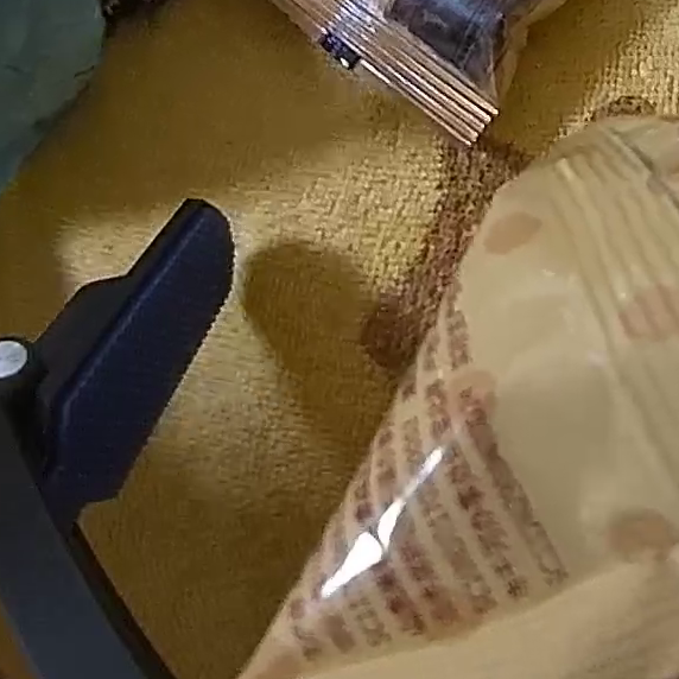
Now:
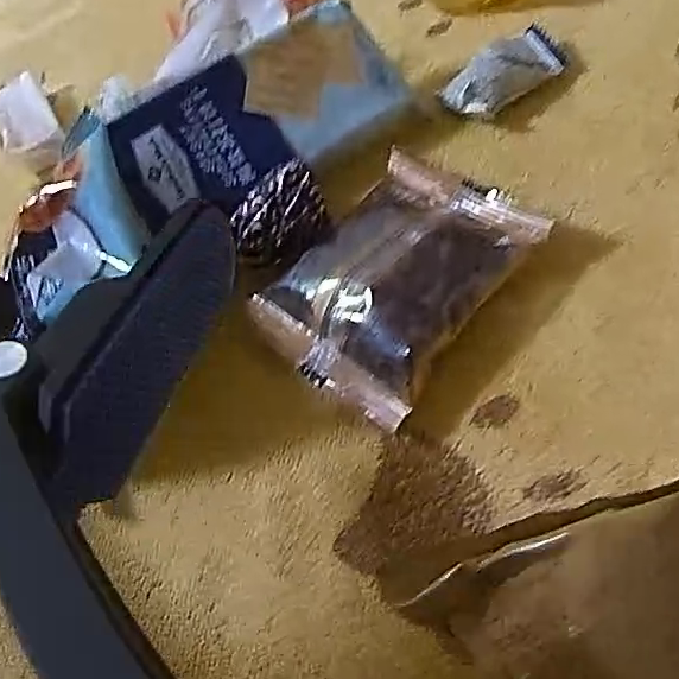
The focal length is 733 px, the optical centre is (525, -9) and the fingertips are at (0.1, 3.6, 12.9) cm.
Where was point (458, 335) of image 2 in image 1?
out of view
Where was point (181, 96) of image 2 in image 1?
out of view
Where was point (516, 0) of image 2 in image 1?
out of view
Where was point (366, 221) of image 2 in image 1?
out of view
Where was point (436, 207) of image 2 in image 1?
out of view
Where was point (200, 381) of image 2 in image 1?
[168, 72]
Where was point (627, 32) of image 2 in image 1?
out of view
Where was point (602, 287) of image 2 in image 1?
out of view
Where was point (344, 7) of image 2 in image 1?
out of view
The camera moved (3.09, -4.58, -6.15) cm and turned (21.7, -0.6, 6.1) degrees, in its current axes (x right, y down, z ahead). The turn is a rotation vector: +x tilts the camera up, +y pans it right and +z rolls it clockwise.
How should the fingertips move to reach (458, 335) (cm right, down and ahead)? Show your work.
Match in image 1: out of view, so can't triangulate
Depth ≈ 18.7 cm
Right of the camera ≈ -1.8 cm
Down from the camera ≈ 9.5 cm
From the fingertips = (right, down, depth) − fingertips = (-1.8, 9.5, 18.7) − (0.1, 3.6, 12.9) = (-1.9, 5.9, 5.8) cm
Is that point where the fingertips would close? no
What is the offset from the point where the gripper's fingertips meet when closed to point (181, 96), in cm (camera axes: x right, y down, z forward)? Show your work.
Match in image 1: out of view, so can't triangulate
Depth ≈ 24.2 cm
Right of the camera ≈ -12.4 cm
Down from the camera ≈ 3.8 cm
From the fingertips = (right, down, depth) − fingertips = (-12.4, 3.8, 24.2) − (0.1, 3.6, 12.9) = (-12.5, 0.2, 11.3) cm
Is that point where the fingertips would close? no
